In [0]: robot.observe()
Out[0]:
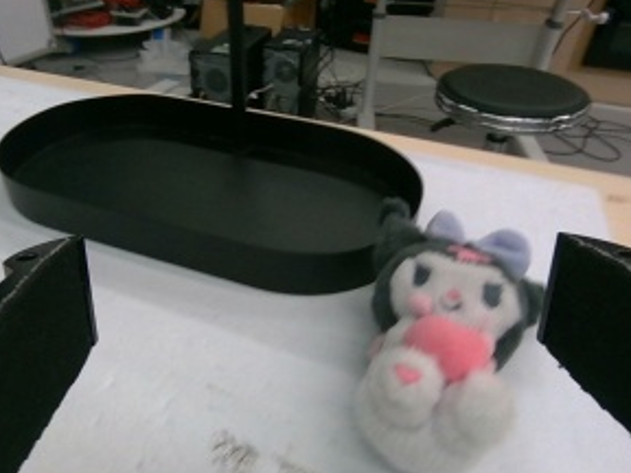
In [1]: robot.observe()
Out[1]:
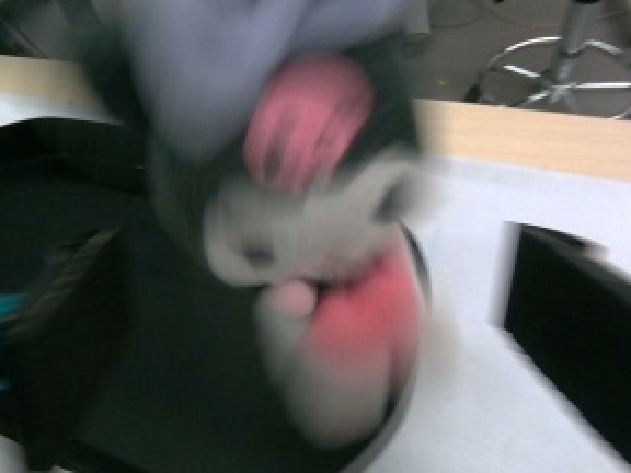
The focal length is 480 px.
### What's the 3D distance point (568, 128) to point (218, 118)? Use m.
Roughly 0.254 m

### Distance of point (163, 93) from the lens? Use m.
Roughly 0.108 m

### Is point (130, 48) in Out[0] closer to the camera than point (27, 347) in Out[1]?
No

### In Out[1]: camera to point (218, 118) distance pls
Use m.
Roughly 0.108 m

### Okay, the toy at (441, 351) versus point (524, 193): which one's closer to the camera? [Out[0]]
The toy at (441, 351)

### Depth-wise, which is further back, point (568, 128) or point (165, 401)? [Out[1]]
Point (568, 128)

